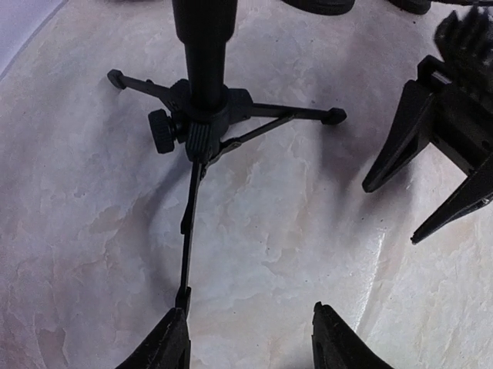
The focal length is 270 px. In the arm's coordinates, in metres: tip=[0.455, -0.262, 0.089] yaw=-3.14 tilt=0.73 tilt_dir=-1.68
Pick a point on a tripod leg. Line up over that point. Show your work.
Tripod leg: pixel (336, 115)
Spot straight below the gripper: (239, 293)
Offset right in the image ≈ 0.077 m
Offset up in the image ≈ 0.129 m
Image right, in the arm's axes = (cos(yaw), sin(yaw)) = (cos(-3.14), sin(-3.14)) = (-1.000, -0.002)
Image up, in the arm's axes = (-sin(yaw), cos(yaw)) = (0.002, -1.000)
Move = offset right × image right + offset up × image up = 0.077 × (-1.000, -0.002) + 0.129 × (0.002, -1.000) = (-0.077, -0.129) m
Target = tip + move = (0.455, -0.262) + (-0.077, -0.129) = (0.378, -0.391) m
Distance to move = √((-0.077)² + (-0.129)²) = 0.150 m
Already lined up (within 0.02 m)? 0.150 ≥ 0.02, so no
